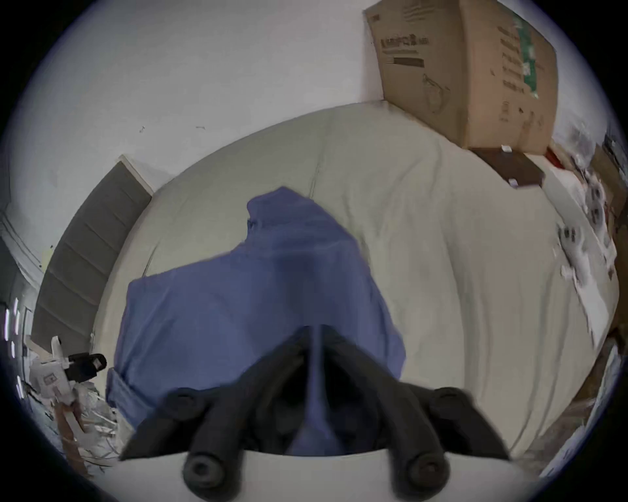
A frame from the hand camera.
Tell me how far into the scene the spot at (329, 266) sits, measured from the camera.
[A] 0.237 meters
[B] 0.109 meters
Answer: [A]
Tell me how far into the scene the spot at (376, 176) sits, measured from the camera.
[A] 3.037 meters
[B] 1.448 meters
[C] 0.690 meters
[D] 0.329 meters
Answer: [D]
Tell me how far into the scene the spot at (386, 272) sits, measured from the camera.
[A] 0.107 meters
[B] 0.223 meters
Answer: [B]
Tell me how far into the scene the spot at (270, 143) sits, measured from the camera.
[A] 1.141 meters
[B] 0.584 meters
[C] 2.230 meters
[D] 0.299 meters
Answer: [B]
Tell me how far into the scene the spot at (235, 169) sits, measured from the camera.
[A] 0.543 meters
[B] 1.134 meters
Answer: [A]
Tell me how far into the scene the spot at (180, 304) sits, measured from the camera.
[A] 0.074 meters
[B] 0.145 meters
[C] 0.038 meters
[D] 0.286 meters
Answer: [D]
